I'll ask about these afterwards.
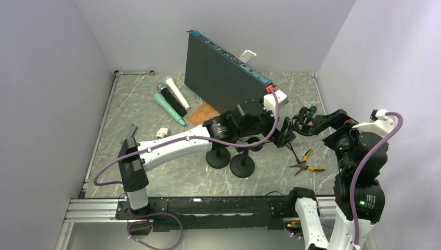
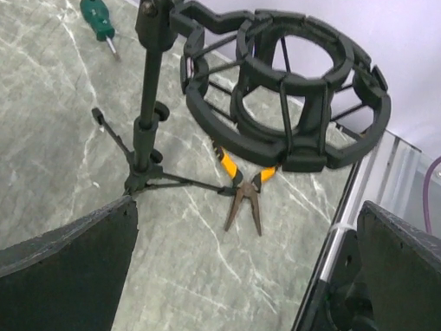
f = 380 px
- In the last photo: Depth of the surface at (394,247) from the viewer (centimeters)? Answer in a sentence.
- Measured from the camera, the surface at (394,247) is 10.3 cm away.
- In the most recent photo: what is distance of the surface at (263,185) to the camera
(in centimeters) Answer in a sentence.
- The surface at (263,185) has a depth from the camera of 49.5 cm.
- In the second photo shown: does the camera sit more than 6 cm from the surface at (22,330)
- Yes.
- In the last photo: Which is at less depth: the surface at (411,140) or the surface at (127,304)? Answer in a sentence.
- Comparing how far the surface at (411,140) and the surface at (127,304) are from the camera, the nearer is the surface at (127,304).
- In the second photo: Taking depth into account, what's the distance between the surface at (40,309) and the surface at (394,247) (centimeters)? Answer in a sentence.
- A straight line from the surface at (40,309) to the surface at (394,247) would be 9.2 cm long.
